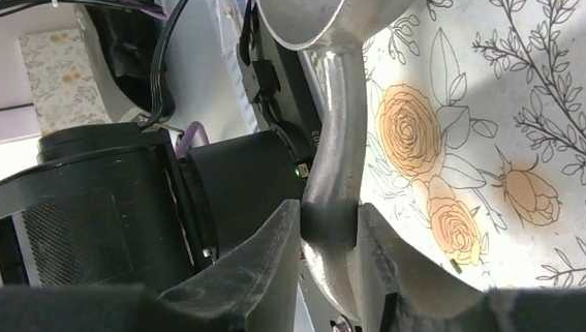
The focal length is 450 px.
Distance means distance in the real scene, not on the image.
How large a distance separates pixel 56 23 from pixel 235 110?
1936 mm

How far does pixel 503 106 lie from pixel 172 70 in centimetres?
46.4

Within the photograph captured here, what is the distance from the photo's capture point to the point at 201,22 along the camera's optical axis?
1.282 feet

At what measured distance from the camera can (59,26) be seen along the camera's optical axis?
197.3cm

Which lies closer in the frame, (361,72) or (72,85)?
(361,72)

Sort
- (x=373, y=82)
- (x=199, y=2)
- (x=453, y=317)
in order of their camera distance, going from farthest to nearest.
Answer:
1. (x=199, y=2)
2. (x=373, y=82)
3. (x=453, y=317)

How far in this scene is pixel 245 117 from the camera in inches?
13.80

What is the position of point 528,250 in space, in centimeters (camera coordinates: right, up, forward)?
(7.3, -2.6, 13.2)

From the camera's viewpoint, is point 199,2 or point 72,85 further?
point 72,85

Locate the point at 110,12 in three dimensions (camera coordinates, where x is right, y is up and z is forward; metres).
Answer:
(-0.210, 0.177, 0.527)

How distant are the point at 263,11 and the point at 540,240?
0.121 metres

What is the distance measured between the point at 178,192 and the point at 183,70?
0.301 meters

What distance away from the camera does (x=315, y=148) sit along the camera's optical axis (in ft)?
0.779

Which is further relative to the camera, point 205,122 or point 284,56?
point 205,122

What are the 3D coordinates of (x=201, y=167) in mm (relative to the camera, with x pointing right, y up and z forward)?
(-45, 0, 226)

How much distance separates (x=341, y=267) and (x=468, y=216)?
0.052 metres

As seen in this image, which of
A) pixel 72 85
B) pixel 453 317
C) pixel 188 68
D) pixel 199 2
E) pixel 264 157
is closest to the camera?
pixel 453 317

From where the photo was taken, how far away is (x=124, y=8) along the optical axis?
1.730 feet

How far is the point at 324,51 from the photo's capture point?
0.138m

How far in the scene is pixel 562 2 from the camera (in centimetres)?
10.2

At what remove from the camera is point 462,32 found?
133 mm

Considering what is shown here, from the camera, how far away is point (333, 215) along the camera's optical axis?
13.2cm

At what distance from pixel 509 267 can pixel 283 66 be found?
6.09 inches
